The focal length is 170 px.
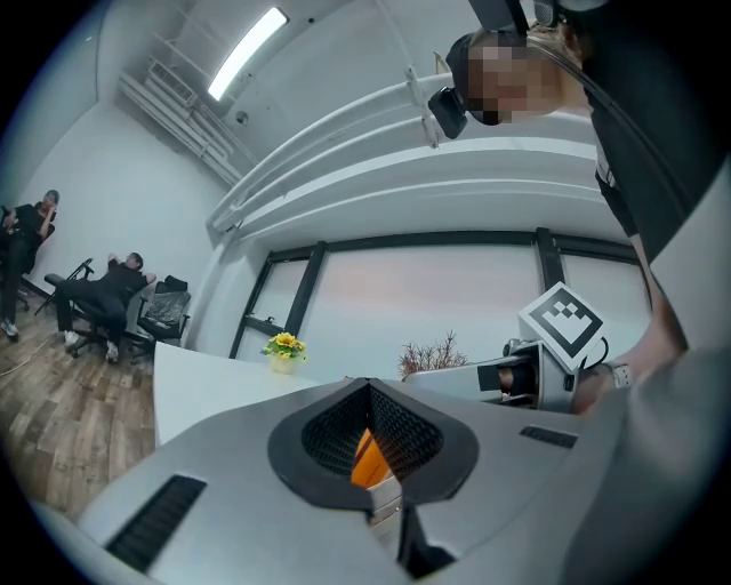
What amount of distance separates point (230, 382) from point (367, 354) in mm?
779

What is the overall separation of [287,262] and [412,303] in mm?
1485

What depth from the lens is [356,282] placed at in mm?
1294

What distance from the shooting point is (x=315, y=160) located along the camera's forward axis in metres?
0.985

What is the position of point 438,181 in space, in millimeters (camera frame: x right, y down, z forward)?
(444, -688, 914)

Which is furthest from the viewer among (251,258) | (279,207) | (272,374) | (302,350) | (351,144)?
(251,258)

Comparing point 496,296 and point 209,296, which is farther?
point 209,296

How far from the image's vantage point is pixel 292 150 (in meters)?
0.915

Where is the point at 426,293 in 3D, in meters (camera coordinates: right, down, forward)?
(0.366, 0.006, 1.011)

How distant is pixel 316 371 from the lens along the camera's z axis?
1171 millimetres

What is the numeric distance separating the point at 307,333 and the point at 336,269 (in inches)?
23.17

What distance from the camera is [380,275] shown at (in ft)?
3.987

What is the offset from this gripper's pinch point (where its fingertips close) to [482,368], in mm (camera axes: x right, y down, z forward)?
(86, 8, 7)

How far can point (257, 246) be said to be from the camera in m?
1.889

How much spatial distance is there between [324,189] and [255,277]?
137.8 cm

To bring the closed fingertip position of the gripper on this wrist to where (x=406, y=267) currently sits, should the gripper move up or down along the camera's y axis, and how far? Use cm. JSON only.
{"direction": "up", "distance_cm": 21.7}

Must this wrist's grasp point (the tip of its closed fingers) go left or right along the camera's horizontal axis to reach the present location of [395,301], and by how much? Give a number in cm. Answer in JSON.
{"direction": "right", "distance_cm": 18.1}

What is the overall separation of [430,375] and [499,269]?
1.027 m

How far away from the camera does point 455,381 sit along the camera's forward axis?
0.398ft

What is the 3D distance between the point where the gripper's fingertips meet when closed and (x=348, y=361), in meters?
1.063

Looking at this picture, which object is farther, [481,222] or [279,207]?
[279,207]

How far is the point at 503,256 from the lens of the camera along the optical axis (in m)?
0.854

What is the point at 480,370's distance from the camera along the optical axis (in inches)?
4.59

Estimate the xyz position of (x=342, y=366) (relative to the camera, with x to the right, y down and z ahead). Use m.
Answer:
(-0.162, 0.498, 1.096)

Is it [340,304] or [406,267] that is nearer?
[406,267]

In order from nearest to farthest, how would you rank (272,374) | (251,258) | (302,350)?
(272,374) < (302,350) < (251,258)

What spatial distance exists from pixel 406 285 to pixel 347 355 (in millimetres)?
607
